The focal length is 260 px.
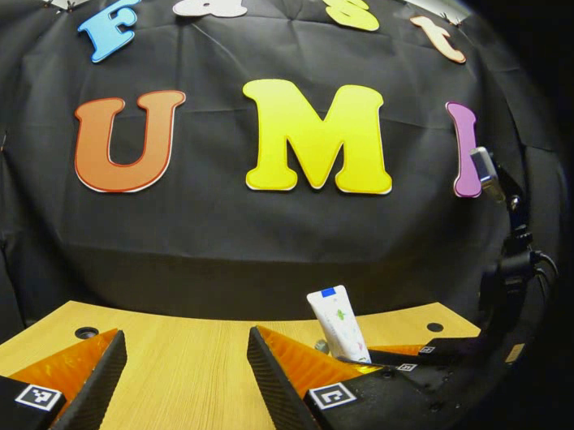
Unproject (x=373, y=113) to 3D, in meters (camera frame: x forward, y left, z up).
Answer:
(0.554, -0.223, 0.263)

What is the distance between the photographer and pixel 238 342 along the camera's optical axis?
43.7 centimetres

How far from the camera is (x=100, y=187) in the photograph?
0.450 m

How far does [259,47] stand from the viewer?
0.515m

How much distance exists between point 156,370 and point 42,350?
218mm

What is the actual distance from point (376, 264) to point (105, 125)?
0.715 m

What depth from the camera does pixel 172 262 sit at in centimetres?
48.2

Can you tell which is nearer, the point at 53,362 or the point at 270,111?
the point at 53,362

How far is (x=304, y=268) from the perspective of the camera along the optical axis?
1.759 feet

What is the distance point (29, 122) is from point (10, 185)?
19.7 centimetres

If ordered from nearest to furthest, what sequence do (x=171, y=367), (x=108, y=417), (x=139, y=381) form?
1. (x=108, y=417)
2. (x=139, y=381)
3. (x=171, y=367)

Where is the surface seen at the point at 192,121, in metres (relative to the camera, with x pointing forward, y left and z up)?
(0.496, 0.185, 0.231)

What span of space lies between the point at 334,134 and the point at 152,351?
60.2 cm

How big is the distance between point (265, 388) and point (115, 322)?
0.488m

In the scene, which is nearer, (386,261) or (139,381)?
(139,381)

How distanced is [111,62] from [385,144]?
2.366 ft

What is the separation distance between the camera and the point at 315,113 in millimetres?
530

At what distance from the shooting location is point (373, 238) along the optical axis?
1.837 ft

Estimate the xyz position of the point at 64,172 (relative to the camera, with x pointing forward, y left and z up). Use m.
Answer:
(0.430, 0.498, 0.125)

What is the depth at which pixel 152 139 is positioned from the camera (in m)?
0.476

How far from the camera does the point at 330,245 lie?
541 mm

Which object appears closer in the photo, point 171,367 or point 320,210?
point 171,367

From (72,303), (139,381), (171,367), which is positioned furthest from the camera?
(72,303)
